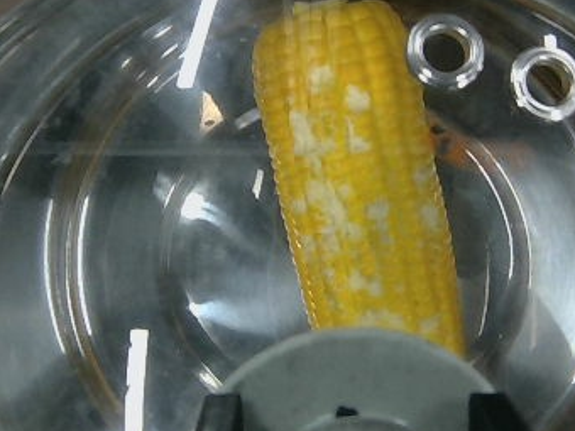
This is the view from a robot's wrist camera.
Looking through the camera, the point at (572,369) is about 0.27 metres away.
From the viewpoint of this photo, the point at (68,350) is 0.27 metres away.
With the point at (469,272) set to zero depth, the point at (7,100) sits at -0.09 metres.
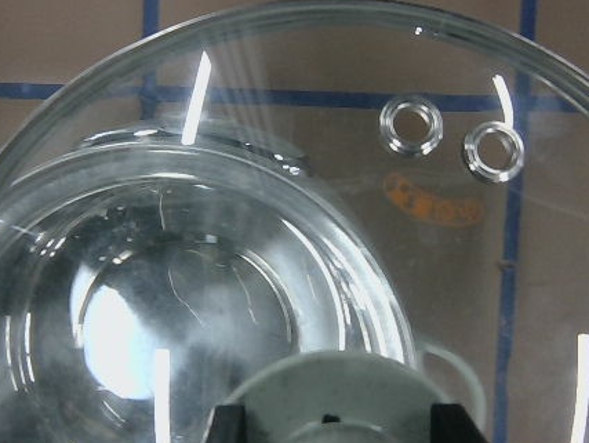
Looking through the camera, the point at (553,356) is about 0.44 metres away.
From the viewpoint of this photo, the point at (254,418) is 0.16 metres away.
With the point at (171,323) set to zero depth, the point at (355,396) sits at -0.13 metres.
